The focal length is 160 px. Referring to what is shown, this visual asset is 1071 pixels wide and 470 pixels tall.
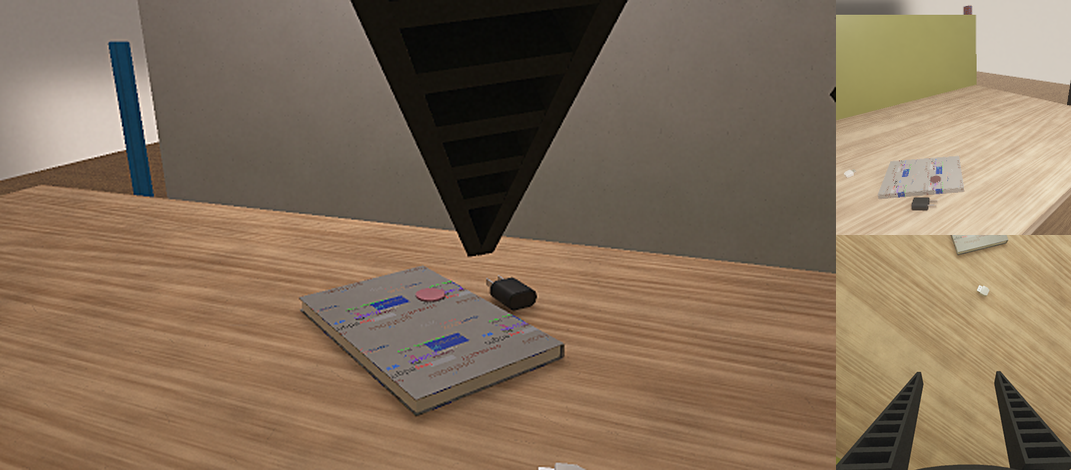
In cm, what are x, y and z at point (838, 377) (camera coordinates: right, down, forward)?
(-23.3, 5.1, 34.8)

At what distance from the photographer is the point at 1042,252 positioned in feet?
1.234

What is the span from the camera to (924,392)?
14.08 inches

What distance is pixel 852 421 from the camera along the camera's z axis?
0.349 m

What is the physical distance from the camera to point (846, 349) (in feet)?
1.146

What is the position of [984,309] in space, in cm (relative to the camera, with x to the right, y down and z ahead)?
(7.4, -10.1, 36.7)

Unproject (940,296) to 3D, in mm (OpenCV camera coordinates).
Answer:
(-29, -128, 361)

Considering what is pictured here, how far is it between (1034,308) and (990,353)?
157 millimetres

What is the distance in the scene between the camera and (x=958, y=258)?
36.4 cm

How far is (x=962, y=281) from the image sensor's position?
36.4 centimetres

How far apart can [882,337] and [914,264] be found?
17.6 centimetres

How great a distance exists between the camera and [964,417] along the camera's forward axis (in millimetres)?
362

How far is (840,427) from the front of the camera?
0.348 m

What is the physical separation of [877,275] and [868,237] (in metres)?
0.086

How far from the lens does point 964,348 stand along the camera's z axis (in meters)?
0.363
